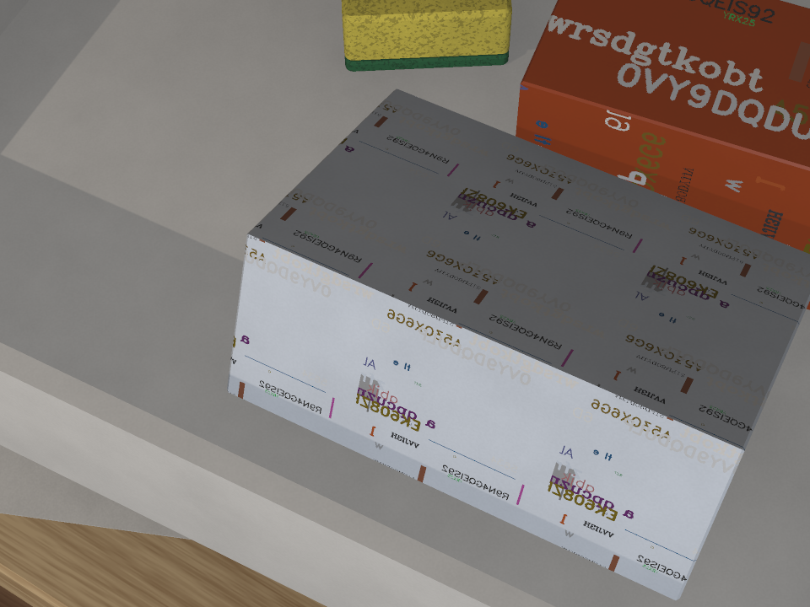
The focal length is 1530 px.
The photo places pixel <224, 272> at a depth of 567 millimetres.
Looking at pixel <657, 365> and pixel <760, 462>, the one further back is pixel <760, 462>.
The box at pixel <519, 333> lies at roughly 442 millimetres from the camera.
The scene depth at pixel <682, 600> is 502 millimetres.
